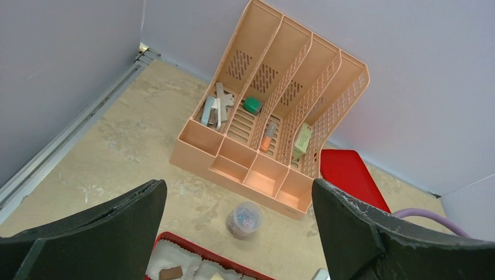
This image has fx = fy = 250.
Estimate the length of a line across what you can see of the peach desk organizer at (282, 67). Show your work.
Real size ≈ 41.4 cm
Opposite edges: (234, 191), (311, 31)
Size in pixels = √((311 - 234)² + (191 - 31)²) = 178 px
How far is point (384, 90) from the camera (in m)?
0.680
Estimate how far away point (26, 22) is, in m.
0.343
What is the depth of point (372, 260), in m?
0.077
